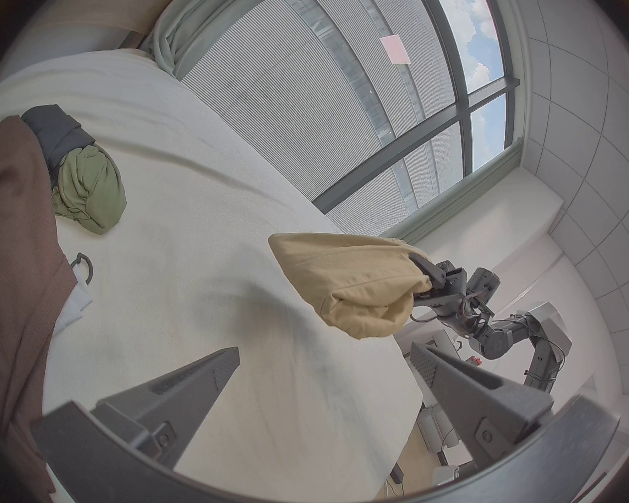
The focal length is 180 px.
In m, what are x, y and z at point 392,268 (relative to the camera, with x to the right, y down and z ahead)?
(0.099, 0.022, 0.222)

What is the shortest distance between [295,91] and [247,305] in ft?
3.94

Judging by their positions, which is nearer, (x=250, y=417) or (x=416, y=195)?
(x=250, y=417)

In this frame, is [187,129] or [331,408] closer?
[331,408]

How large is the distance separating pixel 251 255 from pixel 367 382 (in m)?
0.49

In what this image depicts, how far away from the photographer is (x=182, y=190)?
12.49 inches

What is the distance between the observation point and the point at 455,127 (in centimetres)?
123.1

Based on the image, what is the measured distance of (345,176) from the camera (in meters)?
1.45

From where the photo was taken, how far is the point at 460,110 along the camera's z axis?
1.05 metres

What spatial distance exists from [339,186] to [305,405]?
144.8 centimetres

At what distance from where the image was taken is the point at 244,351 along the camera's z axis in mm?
246

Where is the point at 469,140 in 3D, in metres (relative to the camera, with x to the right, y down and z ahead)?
(1.560, -1.144, 1.335)

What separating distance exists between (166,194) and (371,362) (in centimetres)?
73.7

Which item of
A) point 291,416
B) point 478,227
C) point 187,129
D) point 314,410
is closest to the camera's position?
point 291,416

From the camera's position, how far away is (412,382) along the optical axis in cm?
80.6

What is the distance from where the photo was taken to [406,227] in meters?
1.77

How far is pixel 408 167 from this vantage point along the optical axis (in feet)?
4.64

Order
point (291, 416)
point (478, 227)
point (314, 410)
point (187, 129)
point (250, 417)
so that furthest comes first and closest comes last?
point (478, 227) → point (187, 129) → point (314, 410) → point (291, 416) → point (250, 417)

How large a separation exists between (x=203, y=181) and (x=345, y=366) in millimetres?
589

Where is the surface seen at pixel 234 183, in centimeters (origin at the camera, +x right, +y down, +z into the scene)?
(-24.0, -20.5, 51.5)

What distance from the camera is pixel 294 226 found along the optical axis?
735mm

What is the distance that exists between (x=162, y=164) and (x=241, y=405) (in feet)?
1.49
